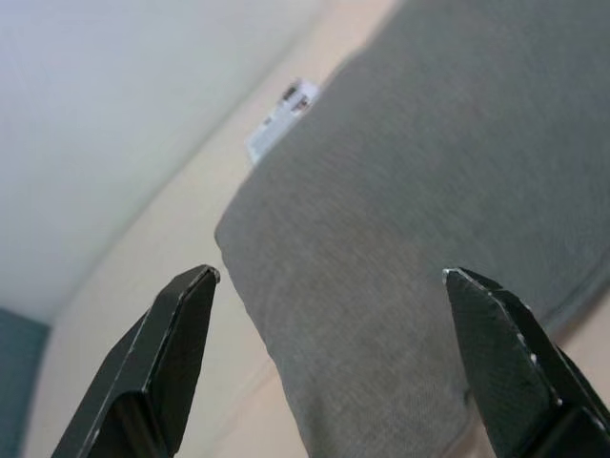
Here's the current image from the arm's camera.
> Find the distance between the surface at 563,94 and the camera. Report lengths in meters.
Somewhere near 0.175m.
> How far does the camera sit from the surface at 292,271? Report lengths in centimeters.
The surface at 292,271 sits about 22.5cm away.
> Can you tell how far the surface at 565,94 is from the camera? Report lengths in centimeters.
Estimated at 17.4cm.
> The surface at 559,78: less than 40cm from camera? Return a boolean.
True
